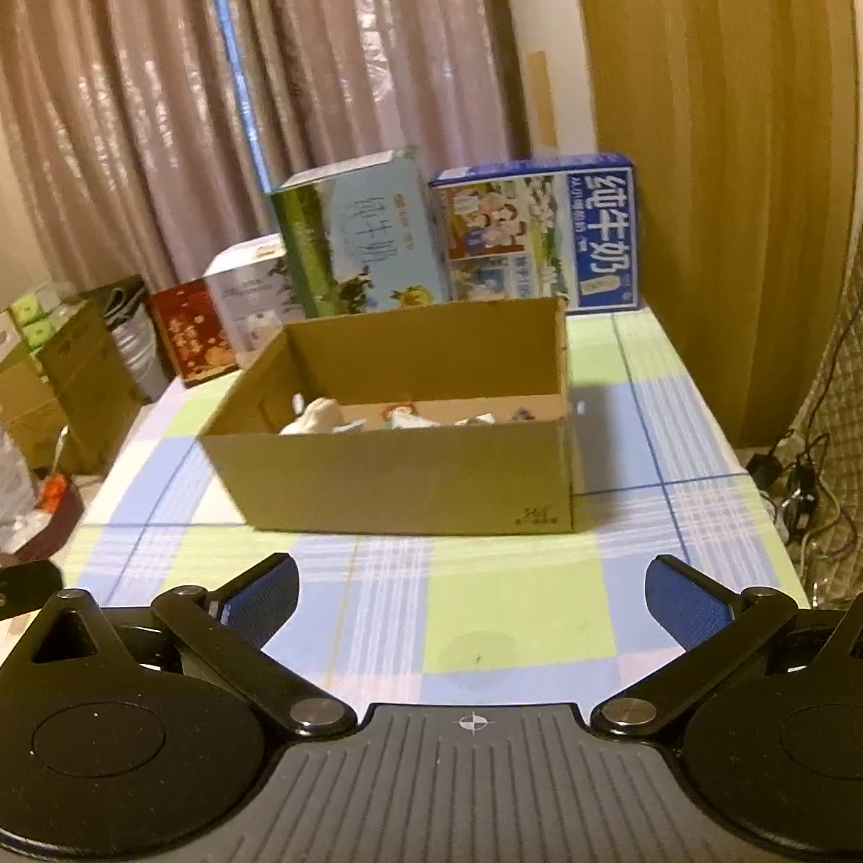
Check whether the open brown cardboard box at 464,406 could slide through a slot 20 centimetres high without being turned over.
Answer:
Yes.
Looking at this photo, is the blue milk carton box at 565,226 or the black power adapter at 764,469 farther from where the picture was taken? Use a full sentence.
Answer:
Between the blue milk carton box at 565,226 and the black power adapter at 764,469, the one lying at greater depth is the black power adapter.
